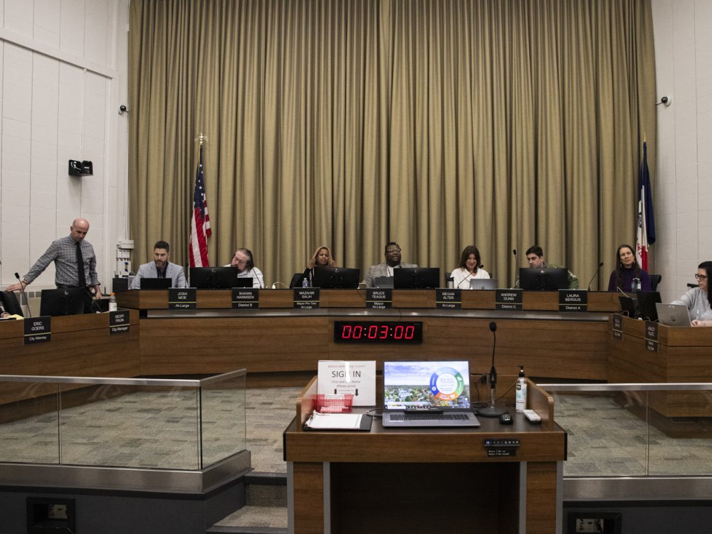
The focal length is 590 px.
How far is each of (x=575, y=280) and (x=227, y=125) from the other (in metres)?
4.79

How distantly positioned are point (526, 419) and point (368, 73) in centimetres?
598

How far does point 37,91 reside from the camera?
6629 mm

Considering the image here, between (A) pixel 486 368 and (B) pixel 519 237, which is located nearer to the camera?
(A) pixel 486 368

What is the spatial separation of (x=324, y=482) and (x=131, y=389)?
3.94 feet

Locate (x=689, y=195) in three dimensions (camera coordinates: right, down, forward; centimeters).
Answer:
(373, -80, 649)

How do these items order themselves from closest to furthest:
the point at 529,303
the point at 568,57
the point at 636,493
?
the point at 636,493 < the point at 529,303 < the point at 568,57

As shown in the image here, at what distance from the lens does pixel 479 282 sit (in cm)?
537

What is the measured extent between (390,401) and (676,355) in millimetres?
2139

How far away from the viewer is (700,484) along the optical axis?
2.88 m

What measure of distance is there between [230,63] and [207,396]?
5885 millimetres

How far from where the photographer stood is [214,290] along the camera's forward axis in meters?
5.25

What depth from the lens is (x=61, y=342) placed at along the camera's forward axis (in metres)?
4.49

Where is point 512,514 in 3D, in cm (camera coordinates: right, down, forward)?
(69, 108, 256)

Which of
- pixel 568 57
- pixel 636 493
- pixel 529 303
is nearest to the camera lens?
pixel 636 493

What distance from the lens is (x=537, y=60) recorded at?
24.4 feet

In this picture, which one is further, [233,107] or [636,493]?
[233,107]

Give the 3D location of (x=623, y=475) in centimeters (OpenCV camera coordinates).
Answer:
(132, 103, 288)

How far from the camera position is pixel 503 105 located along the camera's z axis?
24.4 feet

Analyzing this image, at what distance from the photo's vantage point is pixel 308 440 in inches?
93.5

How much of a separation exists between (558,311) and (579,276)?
8.37 feet

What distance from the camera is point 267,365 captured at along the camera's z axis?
527 centimetres

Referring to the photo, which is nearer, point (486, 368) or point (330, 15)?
point (486, 368)
